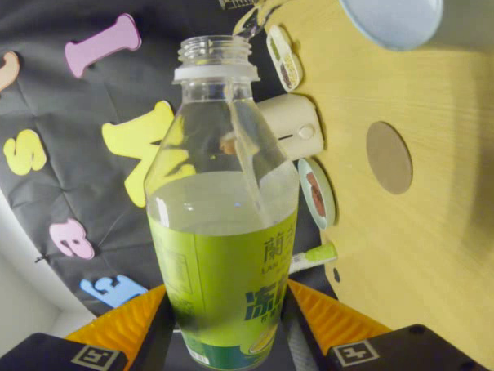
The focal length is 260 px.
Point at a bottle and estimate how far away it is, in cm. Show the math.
Pixel: (223, 185)
Edges: (146, 194), (296, 210)
Apparent size = √((296 - 146)² + (210 - 194)²) = 151 px
Physical size ≈ 5.1 cm
Distance = focal length × physical size / apparent size = 260 × 5.1 / 151 = 8.8 cm
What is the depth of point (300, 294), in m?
0.112
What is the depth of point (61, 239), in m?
0.973
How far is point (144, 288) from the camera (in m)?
1.054
